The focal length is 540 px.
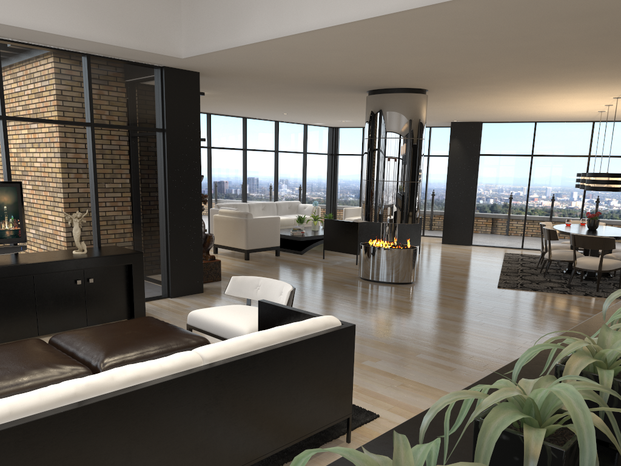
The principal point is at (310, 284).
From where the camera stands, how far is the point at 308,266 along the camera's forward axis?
920cm

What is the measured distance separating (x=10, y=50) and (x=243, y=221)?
15.9 ft

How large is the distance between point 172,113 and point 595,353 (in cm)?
598

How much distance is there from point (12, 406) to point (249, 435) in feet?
3.63

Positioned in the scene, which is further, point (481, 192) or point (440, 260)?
point (481, 192)

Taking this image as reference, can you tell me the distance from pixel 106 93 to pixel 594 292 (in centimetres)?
683

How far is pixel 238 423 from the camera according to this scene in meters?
2.55

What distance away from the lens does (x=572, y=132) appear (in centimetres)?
1116

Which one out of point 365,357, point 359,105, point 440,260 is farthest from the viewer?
point 440,260

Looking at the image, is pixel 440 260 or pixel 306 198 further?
pixel 306 198

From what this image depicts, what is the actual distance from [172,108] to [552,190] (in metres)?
8.60

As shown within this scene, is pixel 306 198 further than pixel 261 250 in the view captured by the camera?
Yes

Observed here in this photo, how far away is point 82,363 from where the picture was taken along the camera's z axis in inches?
133

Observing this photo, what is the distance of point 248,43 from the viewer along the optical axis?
4944 mm

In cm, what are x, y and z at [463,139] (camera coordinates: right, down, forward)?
(340, -321, 1189)

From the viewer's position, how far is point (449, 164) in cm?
1210

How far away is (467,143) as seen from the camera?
11.9 metres

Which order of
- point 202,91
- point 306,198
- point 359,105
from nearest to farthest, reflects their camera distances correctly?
1. point 202,91
2. point 359,105
3. point 306,198

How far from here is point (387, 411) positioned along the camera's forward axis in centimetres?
370

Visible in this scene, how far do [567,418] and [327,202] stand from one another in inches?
546

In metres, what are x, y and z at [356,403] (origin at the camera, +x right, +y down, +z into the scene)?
(0.33, 0.85, 3.82)

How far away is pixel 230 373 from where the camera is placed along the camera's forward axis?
2466 millimetres

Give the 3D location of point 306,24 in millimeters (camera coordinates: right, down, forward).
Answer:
(-33, -2149, 4432)
